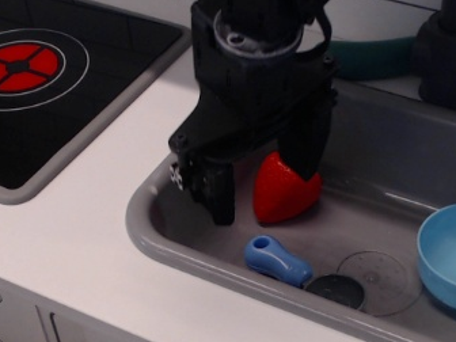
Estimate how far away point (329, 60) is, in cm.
42.3
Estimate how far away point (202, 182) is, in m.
0.408
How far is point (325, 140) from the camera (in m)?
0.442
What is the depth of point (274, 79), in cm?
38.3
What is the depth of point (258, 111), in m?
0.392
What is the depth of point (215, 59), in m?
0.388
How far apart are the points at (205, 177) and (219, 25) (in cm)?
7.3
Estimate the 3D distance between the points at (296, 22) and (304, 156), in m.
0.098
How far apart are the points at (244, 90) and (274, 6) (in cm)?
4.8
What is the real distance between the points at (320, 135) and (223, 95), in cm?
6.3
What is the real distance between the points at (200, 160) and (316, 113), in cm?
7.0
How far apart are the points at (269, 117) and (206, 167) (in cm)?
3.9
